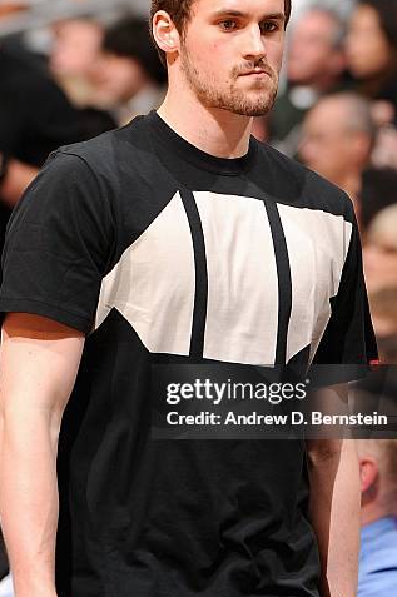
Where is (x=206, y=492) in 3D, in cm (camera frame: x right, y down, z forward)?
(1, 30, 467)

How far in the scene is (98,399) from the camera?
15.5ft

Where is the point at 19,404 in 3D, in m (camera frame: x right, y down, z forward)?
(-0.27, 0.16, 4.55)

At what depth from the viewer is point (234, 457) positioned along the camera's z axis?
15.4 ft

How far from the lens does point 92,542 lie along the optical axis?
467 centimetres

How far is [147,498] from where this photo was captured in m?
4.66

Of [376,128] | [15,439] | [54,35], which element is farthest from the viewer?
[54,35]

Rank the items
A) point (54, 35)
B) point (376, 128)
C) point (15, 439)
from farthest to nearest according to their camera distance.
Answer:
point (54, 35)
point (376, 128)
point (15, 439)

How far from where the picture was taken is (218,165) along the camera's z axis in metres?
4.97

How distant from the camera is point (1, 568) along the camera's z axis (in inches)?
279

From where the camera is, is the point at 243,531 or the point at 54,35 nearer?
the point at 243,531

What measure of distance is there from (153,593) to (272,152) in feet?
3.35

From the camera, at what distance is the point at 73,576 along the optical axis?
15.3 ft

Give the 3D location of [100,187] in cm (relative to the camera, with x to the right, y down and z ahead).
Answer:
(-15, -18, 472)

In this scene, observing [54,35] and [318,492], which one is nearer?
[318,492]

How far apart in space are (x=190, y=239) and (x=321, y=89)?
1005 centimetres

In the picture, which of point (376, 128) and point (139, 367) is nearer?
point (139, 367)

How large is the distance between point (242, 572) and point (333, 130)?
8.76m

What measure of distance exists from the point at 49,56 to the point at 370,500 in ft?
32.6

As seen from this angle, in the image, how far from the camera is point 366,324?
535cm

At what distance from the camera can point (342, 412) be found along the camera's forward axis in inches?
207

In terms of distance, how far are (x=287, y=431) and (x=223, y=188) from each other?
42cm

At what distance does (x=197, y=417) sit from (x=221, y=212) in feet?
1.15
